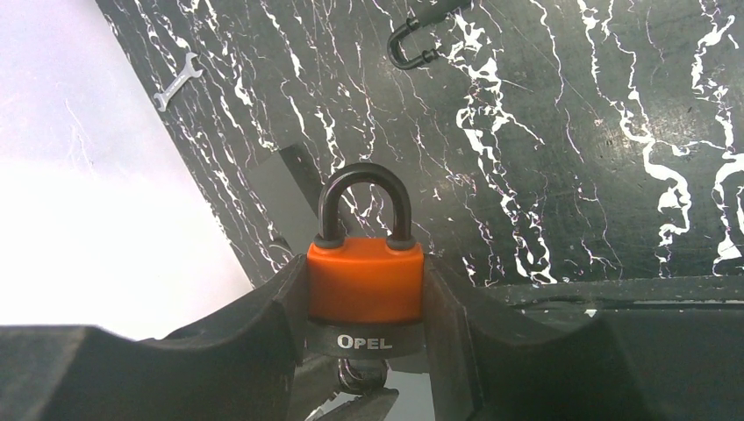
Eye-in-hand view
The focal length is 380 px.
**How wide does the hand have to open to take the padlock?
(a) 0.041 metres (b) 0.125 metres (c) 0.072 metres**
a

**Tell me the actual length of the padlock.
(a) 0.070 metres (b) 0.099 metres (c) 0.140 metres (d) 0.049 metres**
a

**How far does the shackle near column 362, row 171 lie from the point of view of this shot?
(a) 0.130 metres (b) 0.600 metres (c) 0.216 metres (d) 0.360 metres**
a

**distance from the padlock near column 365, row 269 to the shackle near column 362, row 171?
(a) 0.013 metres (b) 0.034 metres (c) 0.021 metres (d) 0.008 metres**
b

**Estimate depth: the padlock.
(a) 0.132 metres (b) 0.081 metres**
a

